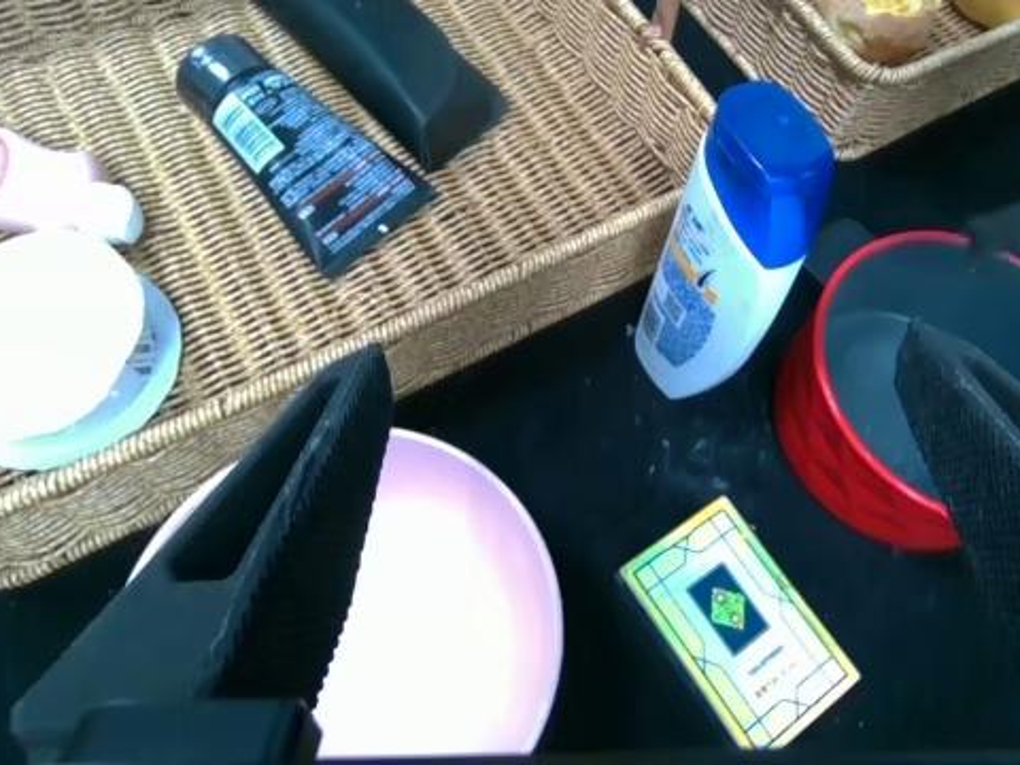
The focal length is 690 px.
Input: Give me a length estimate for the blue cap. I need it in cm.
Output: 5.7
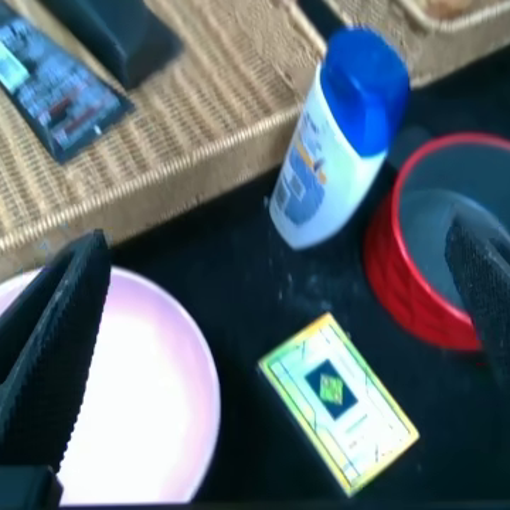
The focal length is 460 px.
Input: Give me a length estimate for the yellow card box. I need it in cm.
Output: 9.8
